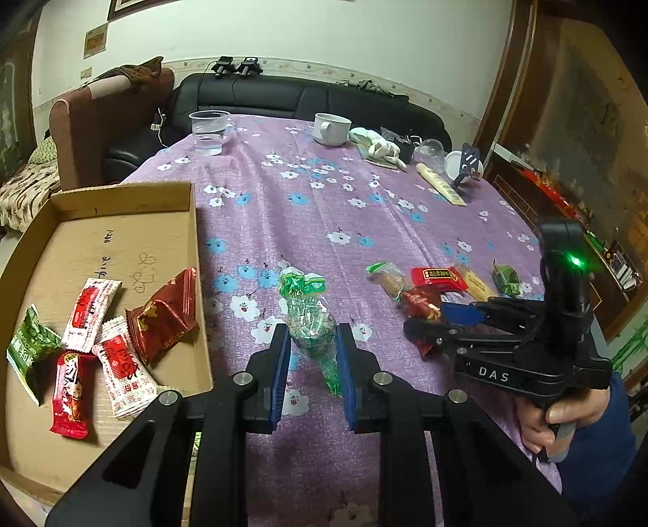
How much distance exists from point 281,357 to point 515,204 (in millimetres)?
1437

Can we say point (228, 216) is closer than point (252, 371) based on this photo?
No

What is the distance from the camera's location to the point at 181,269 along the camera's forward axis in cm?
20.5

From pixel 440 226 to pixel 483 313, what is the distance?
0.697 ft

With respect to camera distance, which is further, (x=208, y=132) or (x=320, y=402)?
(x=208, y=132)

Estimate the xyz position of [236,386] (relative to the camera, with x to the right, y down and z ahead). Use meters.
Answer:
(-0.025, 0.040, 0.074)

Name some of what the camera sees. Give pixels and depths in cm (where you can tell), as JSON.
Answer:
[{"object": "black sofa", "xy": [307, 101], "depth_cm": 125.1}, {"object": "white wall", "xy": [324, 36]}, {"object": "brown chair", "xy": [109, 118]}]

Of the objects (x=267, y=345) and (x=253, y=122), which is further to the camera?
(x=253, y=122)

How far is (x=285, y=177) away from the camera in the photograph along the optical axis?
36.3 centimetres

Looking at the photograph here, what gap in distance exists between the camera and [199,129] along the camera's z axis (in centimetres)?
36.1

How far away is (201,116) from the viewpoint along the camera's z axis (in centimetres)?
36.8

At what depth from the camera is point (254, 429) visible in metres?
0.065

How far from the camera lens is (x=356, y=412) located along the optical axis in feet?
0.221

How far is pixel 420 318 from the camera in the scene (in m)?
0.190

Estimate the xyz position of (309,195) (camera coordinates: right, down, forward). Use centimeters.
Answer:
(-0.4, -9.8, 34.1)

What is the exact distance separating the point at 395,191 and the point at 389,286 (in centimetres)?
23.8

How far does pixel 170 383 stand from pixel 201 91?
1645 mm

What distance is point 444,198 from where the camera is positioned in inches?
17.88
